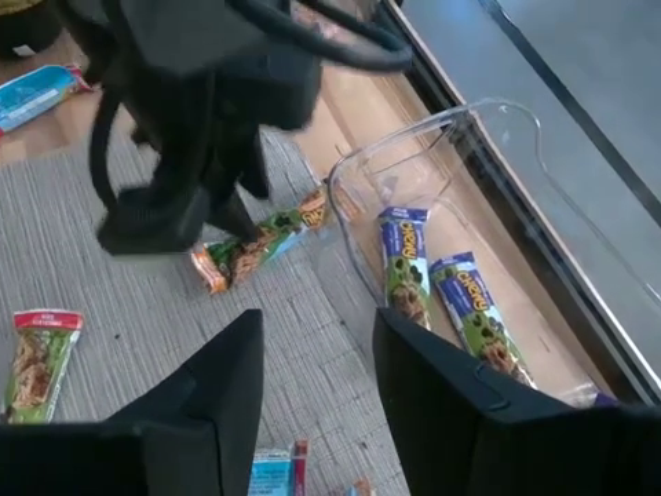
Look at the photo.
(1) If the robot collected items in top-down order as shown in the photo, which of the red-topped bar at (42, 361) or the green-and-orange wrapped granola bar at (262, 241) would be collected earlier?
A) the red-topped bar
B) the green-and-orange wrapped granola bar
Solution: B
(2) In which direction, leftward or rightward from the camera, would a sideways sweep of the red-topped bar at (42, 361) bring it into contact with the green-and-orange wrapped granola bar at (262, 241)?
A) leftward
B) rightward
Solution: B
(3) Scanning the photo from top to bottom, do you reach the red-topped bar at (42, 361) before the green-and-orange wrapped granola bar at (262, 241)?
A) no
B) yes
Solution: A
